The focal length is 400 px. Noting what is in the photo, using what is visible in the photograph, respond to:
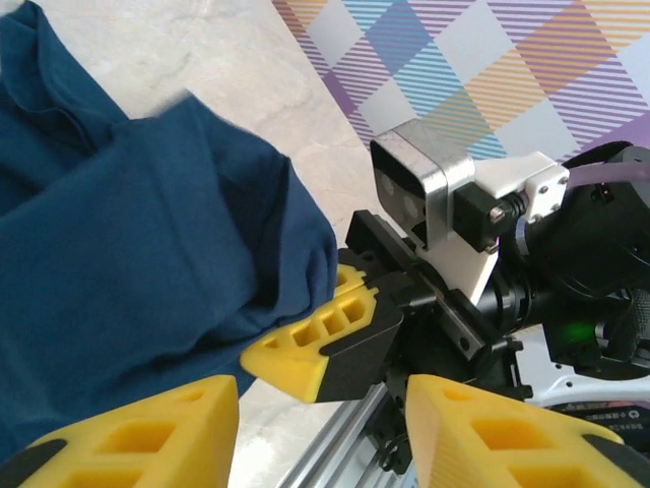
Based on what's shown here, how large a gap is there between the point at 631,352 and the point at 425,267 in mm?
142

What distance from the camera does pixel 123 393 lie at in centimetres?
14.6

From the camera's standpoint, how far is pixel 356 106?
2.443 ft

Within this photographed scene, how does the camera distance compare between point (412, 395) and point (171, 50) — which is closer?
point (412, 395)

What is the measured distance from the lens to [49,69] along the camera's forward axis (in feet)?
1.155

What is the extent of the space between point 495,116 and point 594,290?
1.638 feet

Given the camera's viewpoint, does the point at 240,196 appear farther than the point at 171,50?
No

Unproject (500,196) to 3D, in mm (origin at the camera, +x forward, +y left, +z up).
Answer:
(144, -66, 18)

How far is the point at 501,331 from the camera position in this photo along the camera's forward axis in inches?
8.39

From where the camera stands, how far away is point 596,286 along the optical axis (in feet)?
0.636

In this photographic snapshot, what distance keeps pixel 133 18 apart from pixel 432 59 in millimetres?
438

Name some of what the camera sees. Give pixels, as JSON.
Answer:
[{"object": "shirt", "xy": [133, 224]}]

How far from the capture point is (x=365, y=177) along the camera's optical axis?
0.646 meters

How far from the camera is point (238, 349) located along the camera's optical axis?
160mm

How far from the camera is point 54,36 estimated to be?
378 mm

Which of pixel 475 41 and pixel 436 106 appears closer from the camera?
pixel 475 41

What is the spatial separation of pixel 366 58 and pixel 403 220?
2.019 feet

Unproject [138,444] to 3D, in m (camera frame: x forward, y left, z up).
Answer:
(0.073, 0.033, -0.037)
